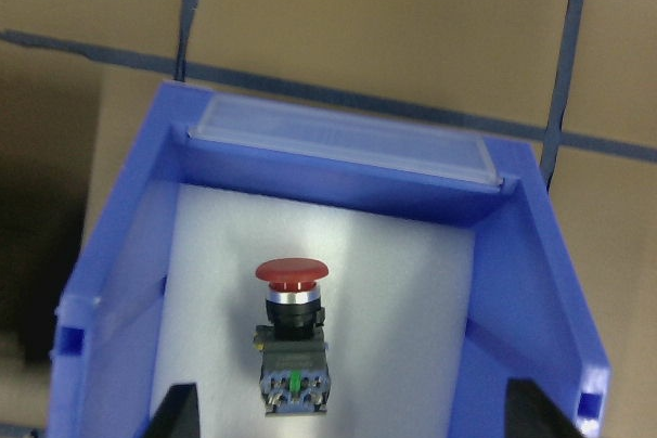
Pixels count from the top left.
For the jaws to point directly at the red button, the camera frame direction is up.
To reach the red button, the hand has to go left.
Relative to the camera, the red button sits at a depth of 25.3 centimetres.
